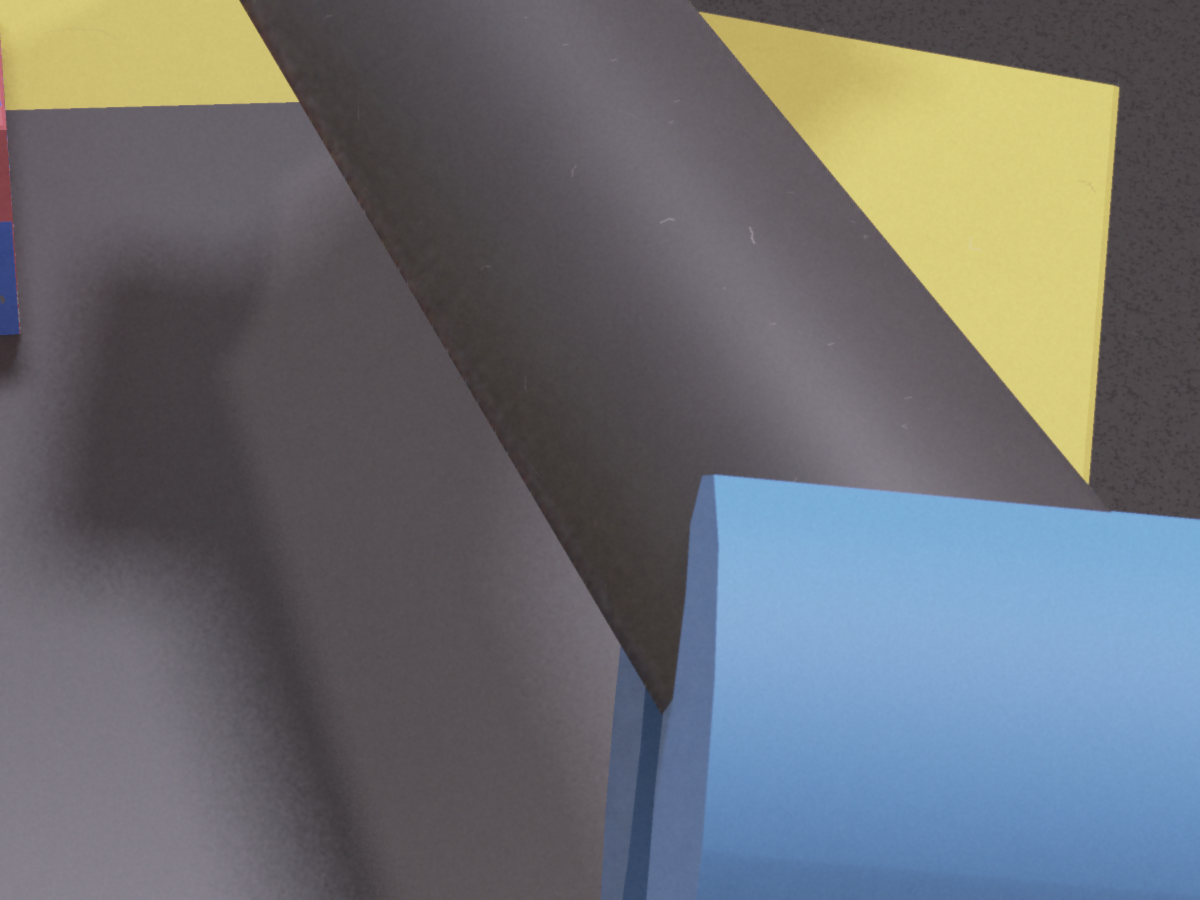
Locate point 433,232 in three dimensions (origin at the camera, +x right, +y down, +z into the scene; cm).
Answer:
(-2.6, -3.4, 50.0)

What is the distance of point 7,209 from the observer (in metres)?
0.789

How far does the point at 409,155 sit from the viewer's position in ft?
1.669

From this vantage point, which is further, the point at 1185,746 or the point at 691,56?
the point at 691,56

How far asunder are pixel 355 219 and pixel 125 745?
18.1cm

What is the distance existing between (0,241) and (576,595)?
0.557 ft

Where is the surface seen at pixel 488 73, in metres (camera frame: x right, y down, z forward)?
(-0.018, -0.060, 0.502)

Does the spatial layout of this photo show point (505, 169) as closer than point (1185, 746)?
No

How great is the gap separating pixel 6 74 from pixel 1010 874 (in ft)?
1.935

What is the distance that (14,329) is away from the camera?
2.700ft

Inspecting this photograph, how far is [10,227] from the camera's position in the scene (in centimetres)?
79.4

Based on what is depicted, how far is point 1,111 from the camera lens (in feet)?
2.529

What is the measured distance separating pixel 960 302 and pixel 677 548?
0.452 m

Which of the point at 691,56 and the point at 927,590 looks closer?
the point at 927,590

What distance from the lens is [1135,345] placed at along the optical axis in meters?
2.078

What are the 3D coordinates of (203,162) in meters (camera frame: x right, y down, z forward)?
(-0.109, -0.079, 0.871)

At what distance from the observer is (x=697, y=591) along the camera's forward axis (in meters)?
0.401

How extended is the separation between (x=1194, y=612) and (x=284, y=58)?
0.820ft

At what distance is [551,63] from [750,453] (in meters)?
0.100

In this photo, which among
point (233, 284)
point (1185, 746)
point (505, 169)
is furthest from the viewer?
point (233, 284)

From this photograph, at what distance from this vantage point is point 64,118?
2.878 ft

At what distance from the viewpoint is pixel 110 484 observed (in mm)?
797

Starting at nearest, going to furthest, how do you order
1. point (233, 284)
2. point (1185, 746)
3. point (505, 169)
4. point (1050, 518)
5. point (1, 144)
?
point (1185, 746), point (1050, 518), point (505, 169), point (1, 144), point (233, 284)
